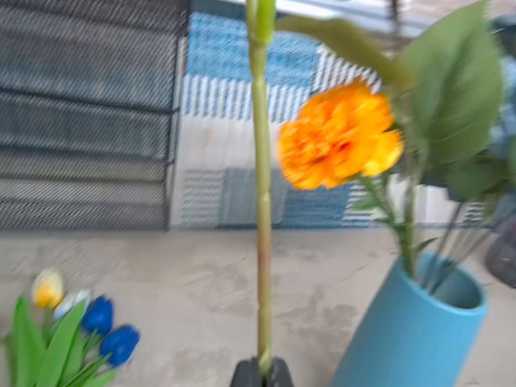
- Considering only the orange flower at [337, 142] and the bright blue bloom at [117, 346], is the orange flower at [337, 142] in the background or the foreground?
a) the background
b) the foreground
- b) the foreground
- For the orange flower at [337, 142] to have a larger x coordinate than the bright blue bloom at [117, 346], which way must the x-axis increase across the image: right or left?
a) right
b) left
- a) right
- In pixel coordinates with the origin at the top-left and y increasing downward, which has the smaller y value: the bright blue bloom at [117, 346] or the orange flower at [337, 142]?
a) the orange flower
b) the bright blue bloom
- a) the orange flower
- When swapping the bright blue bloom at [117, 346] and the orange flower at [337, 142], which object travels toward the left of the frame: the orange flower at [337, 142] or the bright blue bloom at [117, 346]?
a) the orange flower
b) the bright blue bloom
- a) the orange flower
